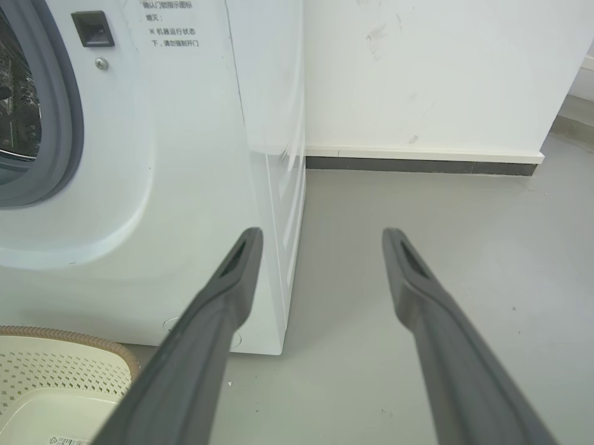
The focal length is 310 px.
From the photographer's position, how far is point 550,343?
50.6 centimetres

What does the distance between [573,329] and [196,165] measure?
69.7cm

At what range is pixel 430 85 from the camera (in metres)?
0.744

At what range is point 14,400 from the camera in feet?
1.565

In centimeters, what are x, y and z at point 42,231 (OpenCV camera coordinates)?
(-29.9, 1.0, 36.9)

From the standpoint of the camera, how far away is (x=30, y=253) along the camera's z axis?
1.288ft

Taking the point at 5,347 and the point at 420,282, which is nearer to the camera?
the point at 420,282

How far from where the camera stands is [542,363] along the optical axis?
484 millimetres

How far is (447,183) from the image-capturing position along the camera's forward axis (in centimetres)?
87.1

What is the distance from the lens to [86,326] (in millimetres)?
487

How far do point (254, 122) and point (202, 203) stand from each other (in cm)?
9.0

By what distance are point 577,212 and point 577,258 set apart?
18.7cm

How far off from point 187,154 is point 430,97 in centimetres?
72.3

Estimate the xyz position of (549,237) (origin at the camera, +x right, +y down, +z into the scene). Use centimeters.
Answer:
(61.3, 3.7, 69.1)

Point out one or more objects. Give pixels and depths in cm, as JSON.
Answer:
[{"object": "white wall", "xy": [418, 73], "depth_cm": 73.1}]

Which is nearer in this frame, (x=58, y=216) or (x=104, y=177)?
(x=104, y=177)

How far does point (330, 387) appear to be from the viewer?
1.594 ft

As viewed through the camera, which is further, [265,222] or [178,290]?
[178,290]
